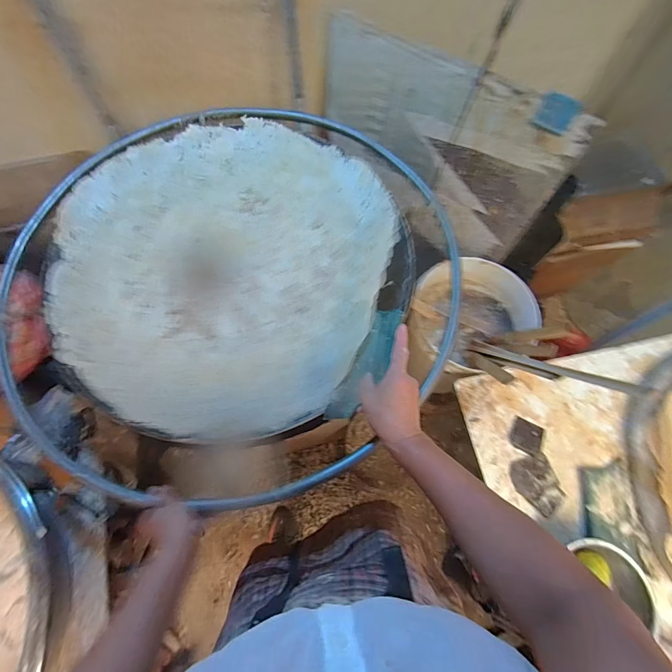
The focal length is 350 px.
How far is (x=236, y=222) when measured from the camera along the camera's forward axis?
657mm

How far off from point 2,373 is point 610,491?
1.088m

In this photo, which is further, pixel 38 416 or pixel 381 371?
pixel 38 416

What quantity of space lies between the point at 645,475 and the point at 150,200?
3.524ft

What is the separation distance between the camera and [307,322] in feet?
1.943

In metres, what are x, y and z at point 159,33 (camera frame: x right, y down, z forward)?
(-0.373, -0.639, 0.744)

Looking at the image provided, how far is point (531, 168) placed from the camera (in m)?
0.762

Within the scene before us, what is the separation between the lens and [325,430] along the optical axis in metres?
1.333

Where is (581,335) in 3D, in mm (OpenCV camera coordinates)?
(971, -1, 1393)

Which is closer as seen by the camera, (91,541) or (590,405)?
(91,541)

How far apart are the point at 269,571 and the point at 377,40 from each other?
107.9 cm

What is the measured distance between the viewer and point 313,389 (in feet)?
1.818

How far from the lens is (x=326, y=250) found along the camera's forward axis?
0.643m

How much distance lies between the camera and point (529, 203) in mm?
809

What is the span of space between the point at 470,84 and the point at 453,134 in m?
0.090

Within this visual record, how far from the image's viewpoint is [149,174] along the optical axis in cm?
69.4

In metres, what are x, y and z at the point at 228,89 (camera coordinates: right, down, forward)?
(-0.266, -0.608, 0.868)

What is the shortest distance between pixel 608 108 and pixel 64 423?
72.27 inches

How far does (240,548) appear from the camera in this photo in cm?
122.7

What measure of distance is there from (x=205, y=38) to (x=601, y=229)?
1.216 m

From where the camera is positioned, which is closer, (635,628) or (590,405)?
(635,628)

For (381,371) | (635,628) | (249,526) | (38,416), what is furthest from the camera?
(249,526)

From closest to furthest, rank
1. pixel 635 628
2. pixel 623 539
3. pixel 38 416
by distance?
1. pixel 635 628
2. pixel 623 539
3. pixel 38 416
